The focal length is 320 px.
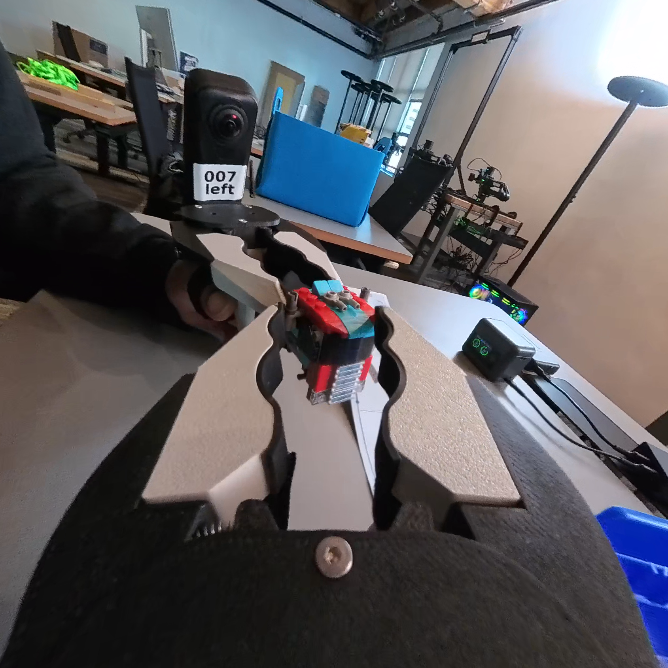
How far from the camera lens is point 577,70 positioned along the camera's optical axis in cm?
283.4

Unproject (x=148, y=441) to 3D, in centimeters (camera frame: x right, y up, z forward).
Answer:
(-4.2, -2.4, 7.2)

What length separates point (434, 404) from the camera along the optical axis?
8.4cm

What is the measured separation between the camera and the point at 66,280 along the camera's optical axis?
309 mm

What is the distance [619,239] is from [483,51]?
3093mm

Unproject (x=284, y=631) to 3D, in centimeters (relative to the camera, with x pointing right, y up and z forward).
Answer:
(-0.7, -4.0, 4.2)

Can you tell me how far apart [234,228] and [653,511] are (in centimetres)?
48.1

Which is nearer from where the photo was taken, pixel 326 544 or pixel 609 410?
pixel 326 544

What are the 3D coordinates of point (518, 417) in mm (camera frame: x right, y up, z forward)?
(221, -100, 379)

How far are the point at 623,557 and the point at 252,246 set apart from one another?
0.918 feet

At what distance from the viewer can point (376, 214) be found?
65.29 inches

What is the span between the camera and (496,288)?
2.455 meters

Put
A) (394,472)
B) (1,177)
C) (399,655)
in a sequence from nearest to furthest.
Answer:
(399,655)
(394,472)
(1,177)

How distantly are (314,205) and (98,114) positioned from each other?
1.732m

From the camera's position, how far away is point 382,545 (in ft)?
0.169

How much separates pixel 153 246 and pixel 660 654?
479 mm

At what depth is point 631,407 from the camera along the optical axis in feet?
7.028

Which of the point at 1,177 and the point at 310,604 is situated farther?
the point at 1,177

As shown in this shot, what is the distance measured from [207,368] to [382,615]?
7.3 cm

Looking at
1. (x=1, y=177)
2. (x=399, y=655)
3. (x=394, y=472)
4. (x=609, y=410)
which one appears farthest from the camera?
(x=609, y=410)

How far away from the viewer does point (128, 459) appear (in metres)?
0.068

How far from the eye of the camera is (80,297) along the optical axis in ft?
1.031

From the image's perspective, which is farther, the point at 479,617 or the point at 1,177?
the point at 1,177
